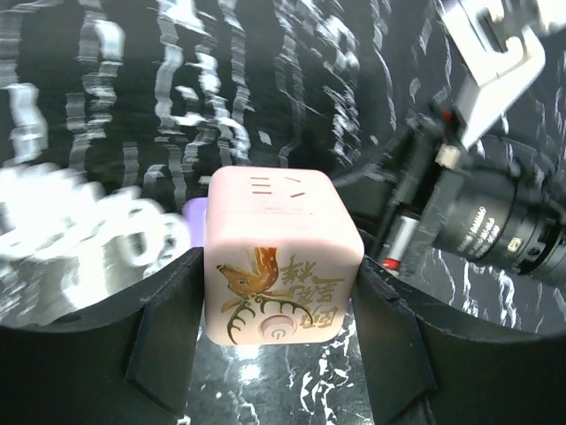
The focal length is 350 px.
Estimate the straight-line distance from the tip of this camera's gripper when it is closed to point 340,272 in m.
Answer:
0.03

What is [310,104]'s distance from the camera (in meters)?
0.30

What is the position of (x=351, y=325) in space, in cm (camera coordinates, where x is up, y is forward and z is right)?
(-10.1, 31.7, 6.2)

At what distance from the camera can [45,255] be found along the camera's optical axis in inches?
9.52

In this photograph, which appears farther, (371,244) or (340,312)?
(371,244)

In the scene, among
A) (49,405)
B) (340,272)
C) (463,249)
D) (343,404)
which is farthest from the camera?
(343,404)

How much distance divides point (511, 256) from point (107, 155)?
27.1 cm

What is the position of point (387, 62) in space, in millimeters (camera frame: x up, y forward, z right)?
(142, 318, 96)

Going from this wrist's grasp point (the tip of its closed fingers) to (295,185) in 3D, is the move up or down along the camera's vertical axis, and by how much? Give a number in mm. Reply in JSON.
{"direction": "up", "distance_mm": 33}

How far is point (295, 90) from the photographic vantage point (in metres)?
0.29

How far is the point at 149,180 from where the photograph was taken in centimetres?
26.1

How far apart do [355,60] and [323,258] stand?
0.24m

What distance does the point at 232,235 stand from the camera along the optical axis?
11.8cm

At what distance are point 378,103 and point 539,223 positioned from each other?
0.18m

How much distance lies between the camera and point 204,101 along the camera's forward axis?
27.1 cm

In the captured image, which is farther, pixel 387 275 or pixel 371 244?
pixel 371 244

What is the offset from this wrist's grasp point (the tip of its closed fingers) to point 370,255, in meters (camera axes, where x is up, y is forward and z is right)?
(-0.005, 0.061, 0.055)

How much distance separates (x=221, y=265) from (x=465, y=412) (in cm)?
8.3

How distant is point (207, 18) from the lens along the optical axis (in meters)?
0.27

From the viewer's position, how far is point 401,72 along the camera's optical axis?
32.3 cm

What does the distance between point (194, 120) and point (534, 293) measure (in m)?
0.40

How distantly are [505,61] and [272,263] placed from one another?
0.14 m

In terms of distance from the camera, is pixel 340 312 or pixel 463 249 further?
pixel 463 249

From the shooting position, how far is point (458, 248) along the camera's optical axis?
0.20m

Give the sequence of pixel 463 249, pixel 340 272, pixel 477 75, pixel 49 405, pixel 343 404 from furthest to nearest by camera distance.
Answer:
pixel 343 404 → pixel 463 249 → pixel 477 75 → pixel 340 272 → pixel 49 405

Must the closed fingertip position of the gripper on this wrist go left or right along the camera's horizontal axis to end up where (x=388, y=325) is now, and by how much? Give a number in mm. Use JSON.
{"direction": "right", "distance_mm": 31}

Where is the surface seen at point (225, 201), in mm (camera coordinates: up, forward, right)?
(6, 135, -23)
